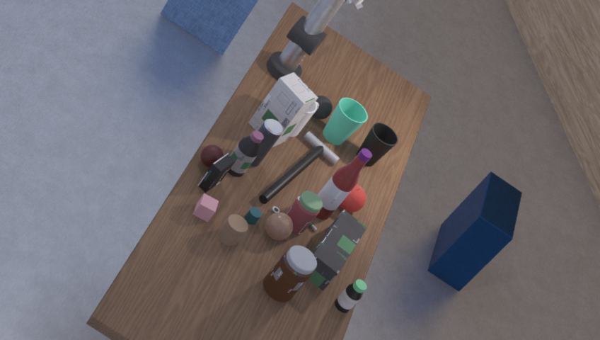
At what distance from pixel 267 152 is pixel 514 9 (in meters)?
3.507

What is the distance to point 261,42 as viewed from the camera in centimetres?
472.1

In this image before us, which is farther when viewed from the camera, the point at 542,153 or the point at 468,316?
the point at 542,153

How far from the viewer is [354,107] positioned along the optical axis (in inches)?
123.31

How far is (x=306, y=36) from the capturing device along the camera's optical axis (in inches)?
122.36

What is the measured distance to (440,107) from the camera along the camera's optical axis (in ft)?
16.732

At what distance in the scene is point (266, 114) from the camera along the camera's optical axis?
296.2 cm

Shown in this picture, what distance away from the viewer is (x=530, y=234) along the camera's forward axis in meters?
4.805

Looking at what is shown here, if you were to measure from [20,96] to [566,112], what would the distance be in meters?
2.833

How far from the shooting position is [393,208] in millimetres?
4439

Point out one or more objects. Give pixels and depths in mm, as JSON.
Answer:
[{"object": "ball", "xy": [211, 154], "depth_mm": 2773}]

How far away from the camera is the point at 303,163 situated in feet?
9.738

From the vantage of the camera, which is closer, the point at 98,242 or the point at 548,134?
the point at 98,242

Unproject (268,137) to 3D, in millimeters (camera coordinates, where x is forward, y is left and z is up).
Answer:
(2821, 78, 80)

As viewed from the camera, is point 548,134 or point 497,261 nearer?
point 497,261

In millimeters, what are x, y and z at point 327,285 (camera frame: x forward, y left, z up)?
(2716, -65, -274)

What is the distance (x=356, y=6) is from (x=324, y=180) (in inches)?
23.51

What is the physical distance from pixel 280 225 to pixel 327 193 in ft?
0.623
